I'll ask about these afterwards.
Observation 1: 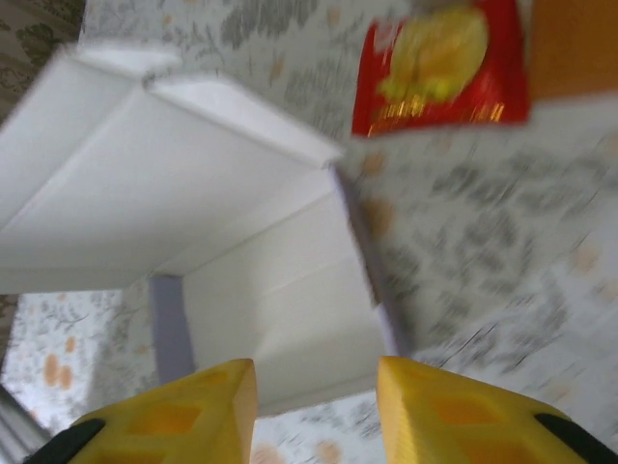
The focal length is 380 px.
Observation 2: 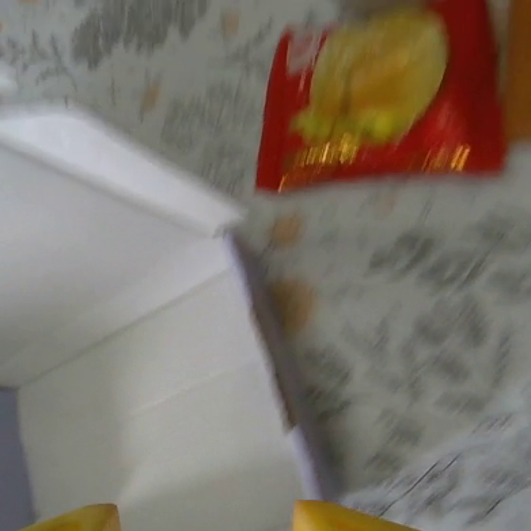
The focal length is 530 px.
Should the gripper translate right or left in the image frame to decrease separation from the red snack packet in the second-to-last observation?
Right

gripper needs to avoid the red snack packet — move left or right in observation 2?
Left

